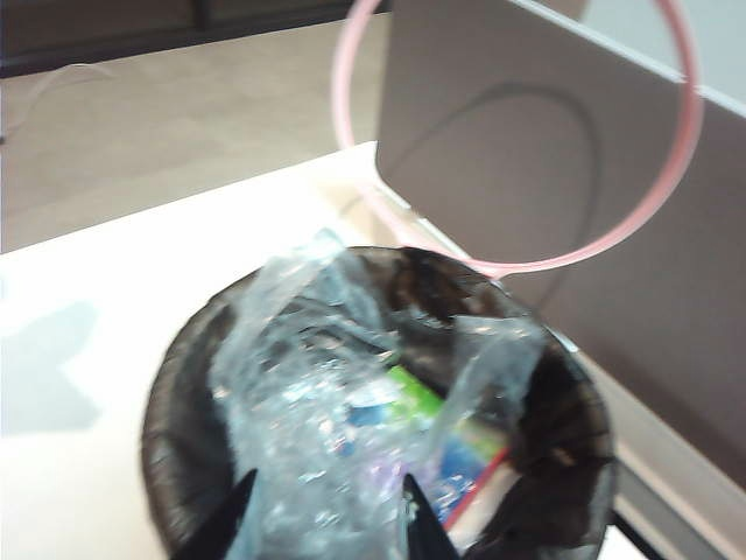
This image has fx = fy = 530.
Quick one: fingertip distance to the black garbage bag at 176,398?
209 mm.
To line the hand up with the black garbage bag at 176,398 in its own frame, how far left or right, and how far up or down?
Left by 100 mm, down by 118 mm.
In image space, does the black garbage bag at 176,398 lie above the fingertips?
Yes.
